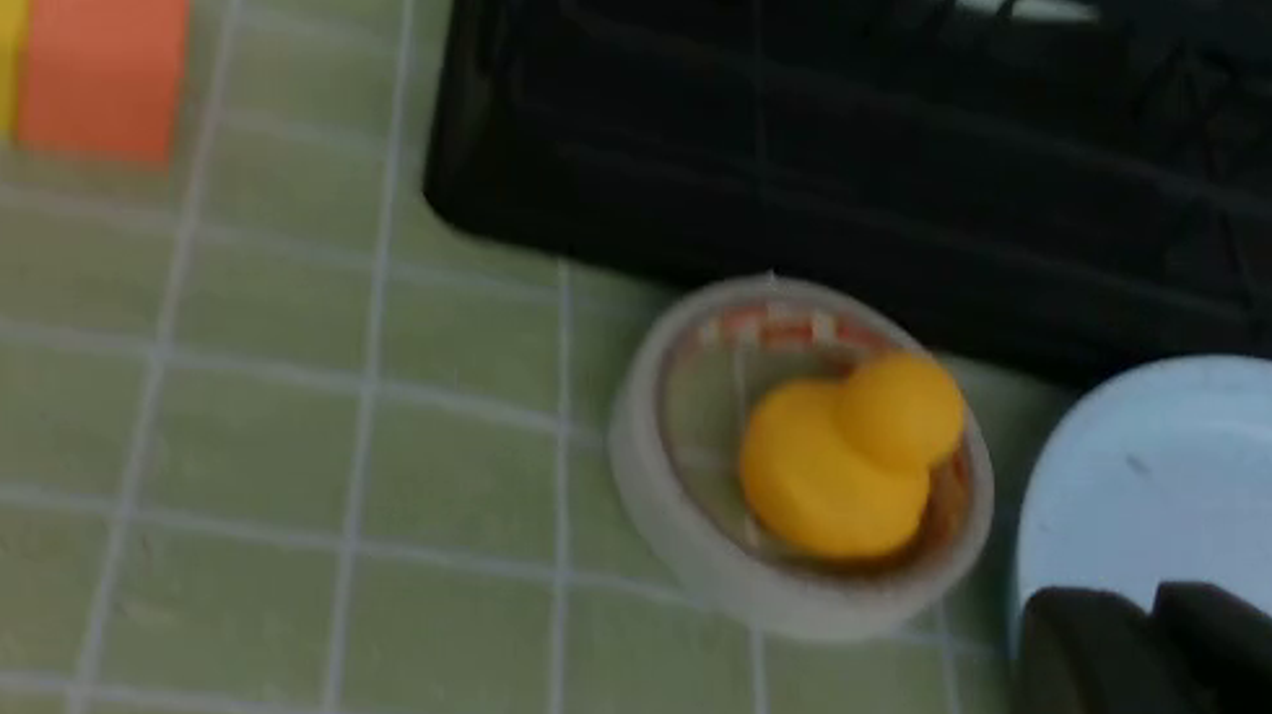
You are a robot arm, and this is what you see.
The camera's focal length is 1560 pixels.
width of the yellow rubber duck, in meters? Answer: 0.044 meters wide.
From this vantage point, how far off is the black rack located at 697,84, in meters? Answer: Roughly 0.436 meters from the viewpoint.
From the camera, how far is the yellow rubber duck, in meters? Answer: 0.365 meters or so.
